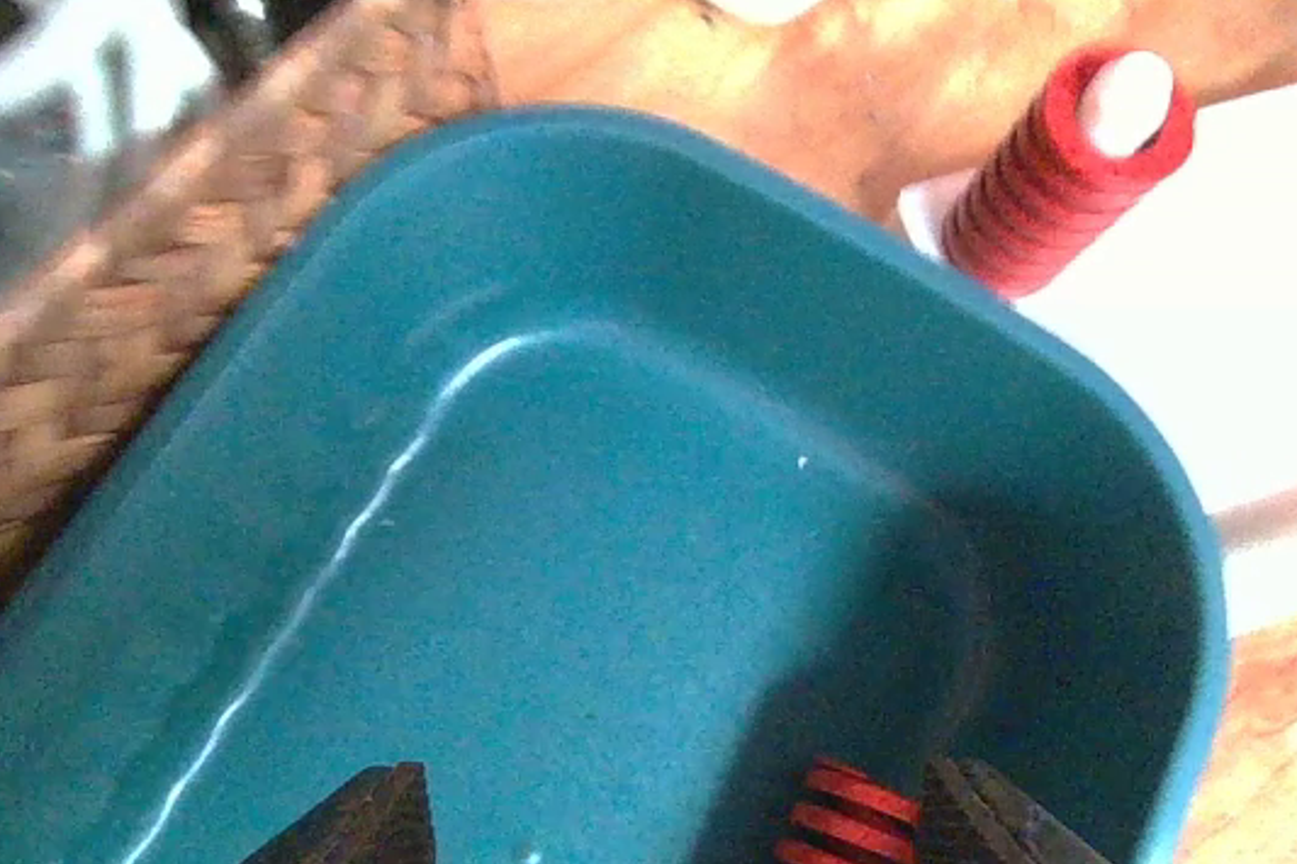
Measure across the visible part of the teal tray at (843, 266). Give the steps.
True size: about 18.3 cm
Edges: (32, 576), (1220, 576)
Size in pixels = 1220 - 32 = 1188 px
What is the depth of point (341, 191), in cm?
15.6
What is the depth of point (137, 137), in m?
0.142
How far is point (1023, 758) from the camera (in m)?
0.182
